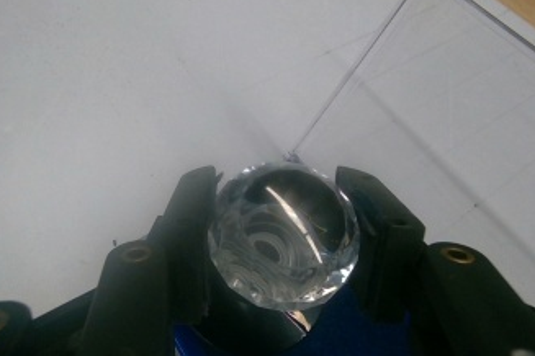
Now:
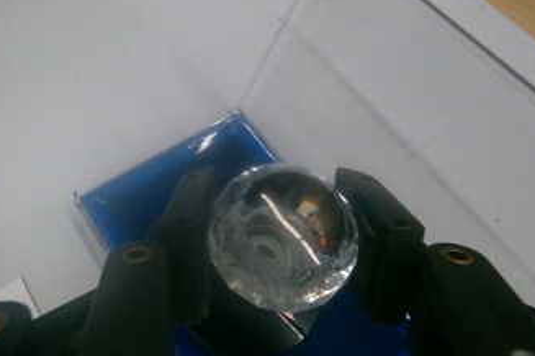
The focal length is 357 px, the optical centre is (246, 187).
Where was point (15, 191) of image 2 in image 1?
[50, 238]
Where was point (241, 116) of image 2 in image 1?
[295, 159]
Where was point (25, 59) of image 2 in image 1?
[63, 91]
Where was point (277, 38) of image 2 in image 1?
[325, 72]
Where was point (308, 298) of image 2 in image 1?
moved
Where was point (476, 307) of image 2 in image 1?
on the gripper
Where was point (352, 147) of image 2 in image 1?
[411, 194]
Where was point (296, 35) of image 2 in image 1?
[346, 68]
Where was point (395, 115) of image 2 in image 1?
[455, 158]
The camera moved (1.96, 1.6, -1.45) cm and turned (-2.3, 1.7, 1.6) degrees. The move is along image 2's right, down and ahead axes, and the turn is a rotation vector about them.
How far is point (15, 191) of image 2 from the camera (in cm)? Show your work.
In image 1: (50, 238)
Lens distortion: small
Without the rotation = (50, 238) rotated by (2.3, -1.7, -1.6) degrees = (38, 230)
Parallax in y = 230 - 191 = 39 px
Pixels from centre = 230 - 187 = 43 px
Depth = (focal length · move down - pixels from centre · move ahead) / parallax = (357 · 1.6 - 43 · (-1.45)) / 39 = (571.2 - (-62.35)) / 39 = 633.55 / 39 = 16.2 cm
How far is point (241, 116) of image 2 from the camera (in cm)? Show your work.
In image 1: (295, 159)
Lens distortion: small
Without the rotation = (295, 159) rotated by (2.3, -1.7, -1.6) degrees = (283, 143)
Parallax in x = 283 - 241 = 42 px
Pixels from centre = 283 - 246 = 37 px
Depth = (focal length · move right - pixels from centre · move ahead) / parallax = (357 · 1.96 - 37 · (-1.45)) / 42 = (699.72 - (-53.65)) / 42 = 753.37 / 42 = 17.9 cm
